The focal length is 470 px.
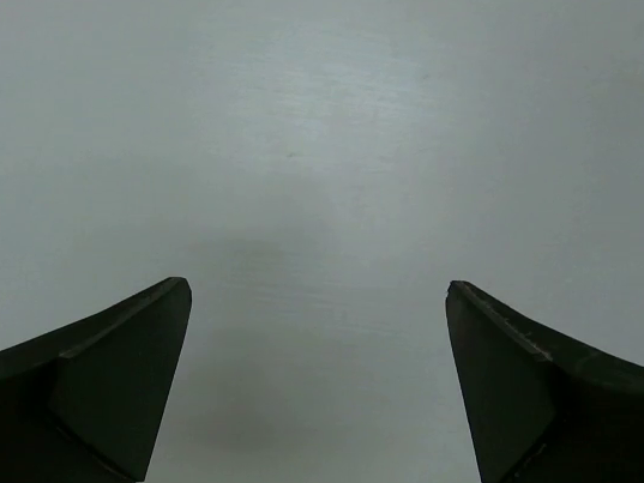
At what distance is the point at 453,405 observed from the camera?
1.202 ft

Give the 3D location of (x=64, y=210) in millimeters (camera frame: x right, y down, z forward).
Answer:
(-180, -22, 331)

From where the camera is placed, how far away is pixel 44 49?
322 mm

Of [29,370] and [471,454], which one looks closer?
[29,370]

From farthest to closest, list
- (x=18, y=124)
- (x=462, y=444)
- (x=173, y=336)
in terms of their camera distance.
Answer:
1. (x=462, y=444)
2. (x=18, y=124)
3. (x=173, y=336)

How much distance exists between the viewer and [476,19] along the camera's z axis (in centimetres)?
34.7

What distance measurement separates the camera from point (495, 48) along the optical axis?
1.146 feet

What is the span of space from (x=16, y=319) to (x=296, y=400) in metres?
0.21

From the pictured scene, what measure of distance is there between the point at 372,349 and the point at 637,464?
0.30 meters

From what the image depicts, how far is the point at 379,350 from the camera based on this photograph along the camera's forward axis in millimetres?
358

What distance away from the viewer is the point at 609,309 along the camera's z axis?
1.220 ft

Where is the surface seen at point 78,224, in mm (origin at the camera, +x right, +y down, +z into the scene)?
(-171, -12, 333)

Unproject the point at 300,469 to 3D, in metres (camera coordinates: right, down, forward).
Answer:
(-0.016, 0.174, 0.360)

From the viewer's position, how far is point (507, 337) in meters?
0.10

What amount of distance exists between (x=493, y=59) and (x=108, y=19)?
0.28 meters

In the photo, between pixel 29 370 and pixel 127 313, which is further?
pixel 127 313

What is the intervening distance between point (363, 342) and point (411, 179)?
0.13 m

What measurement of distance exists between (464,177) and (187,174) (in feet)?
0.67

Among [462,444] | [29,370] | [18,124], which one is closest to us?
[29,370]

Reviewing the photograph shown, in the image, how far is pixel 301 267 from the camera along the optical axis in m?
0.35

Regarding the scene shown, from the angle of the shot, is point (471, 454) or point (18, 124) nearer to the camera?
point (18, 124)

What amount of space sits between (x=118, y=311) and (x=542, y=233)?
1.093 ft

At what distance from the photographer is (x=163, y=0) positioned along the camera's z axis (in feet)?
1.07
